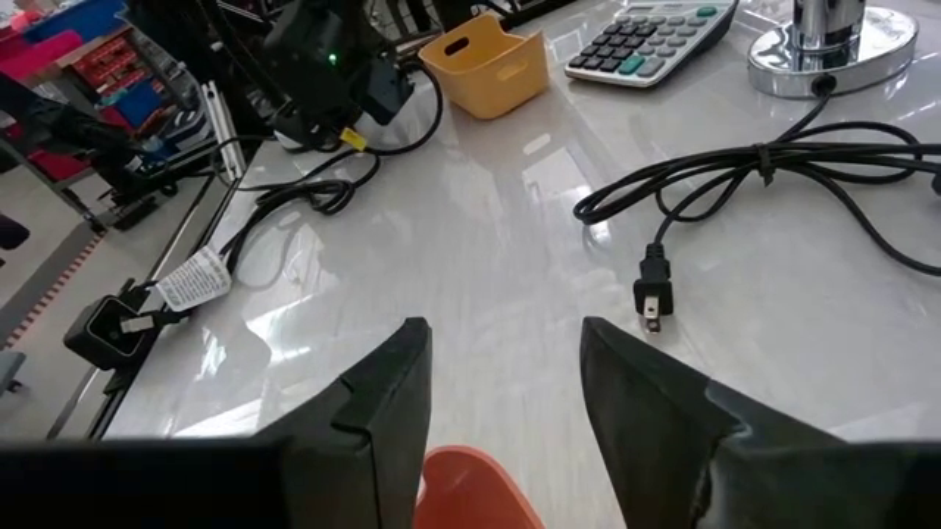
Query: Could you tell me the side and height adjustment to line the gripper up with the calculator? No need to be exact. Reply in plain English.
Result: I'd say 17 centimeters right and 10 centimeters up.
Query: How far in the gripper's pointing direction does the calculator lie beyond the fingertips? No need to be exact. Reply in plain English.
Result: 40 centimeters ahead.
Query: please estimate depth for the yellow container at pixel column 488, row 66
No need to be exact. Reply in plain English.
Result: It's about 46 centimeters away.
